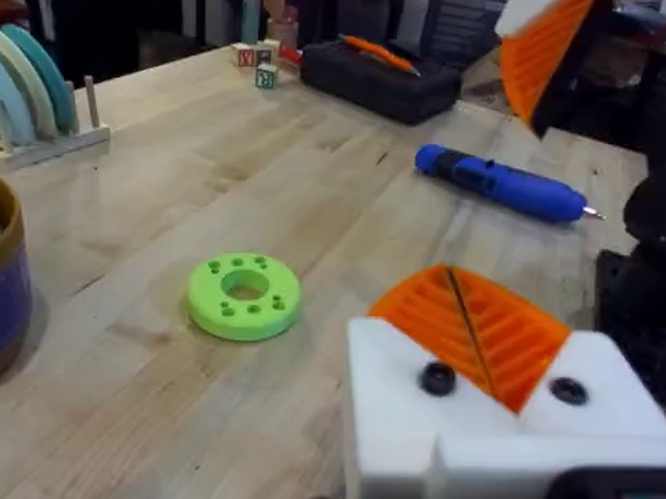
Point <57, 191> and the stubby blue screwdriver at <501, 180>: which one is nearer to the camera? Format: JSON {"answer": "point <57, 191>"}
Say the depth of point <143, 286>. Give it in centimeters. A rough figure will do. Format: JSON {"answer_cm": 40}
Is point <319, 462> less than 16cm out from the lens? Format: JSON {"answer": false}
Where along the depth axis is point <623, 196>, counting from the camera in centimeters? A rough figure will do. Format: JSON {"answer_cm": 69}
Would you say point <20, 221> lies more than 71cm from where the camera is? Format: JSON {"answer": false}
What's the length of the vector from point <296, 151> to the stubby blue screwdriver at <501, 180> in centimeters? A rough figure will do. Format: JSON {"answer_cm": 26}
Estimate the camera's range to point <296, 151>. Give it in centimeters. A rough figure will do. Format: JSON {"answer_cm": 65}
